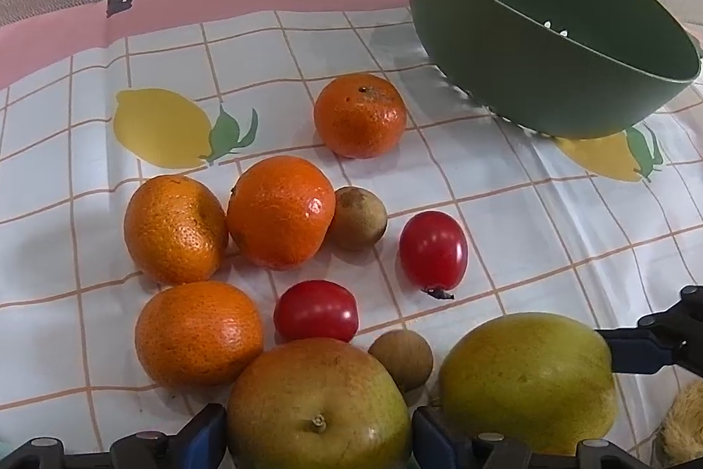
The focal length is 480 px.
(1) As the camera sees it, on which side, right or left, is the tomatoes free to be touched without a sideways swipe also catching the green colander?
[a] left
[b] right
Solution: a
(2) If the green colander is towed to the right on screen, is it being pulled toward the tomatoes?
[a] yes
[b] no
Solution: b
